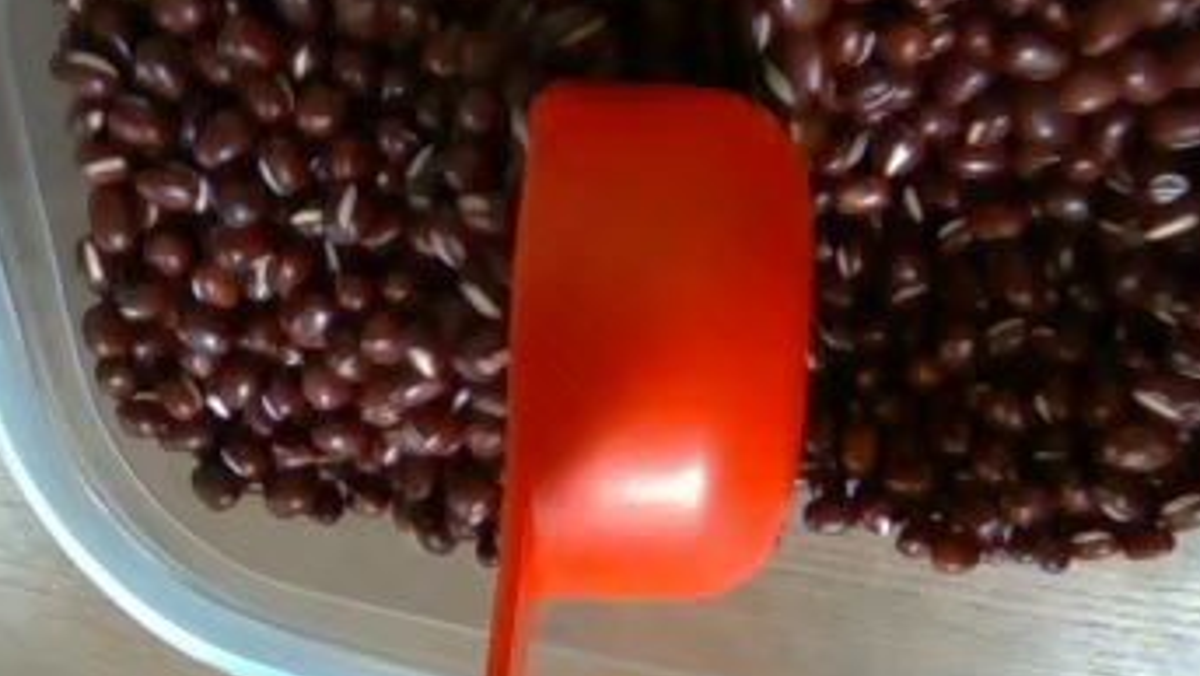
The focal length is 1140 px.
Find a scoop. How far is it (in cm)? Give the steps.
Location: (662, 253)
Edges: (509, 420), (798, 443)
Apparent span = sqrt((798 - 509)^2 + (443 - 420)^2) = 290 px
Actual span: about 2.7 cm
Depth = focal length * actual span / apparent span = 1140 * 2.7 / 290 = 10.6 cm
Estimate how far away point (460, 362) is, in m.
0.137
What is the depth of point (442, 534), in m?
0.146
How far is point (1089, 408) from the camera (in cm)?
12.7
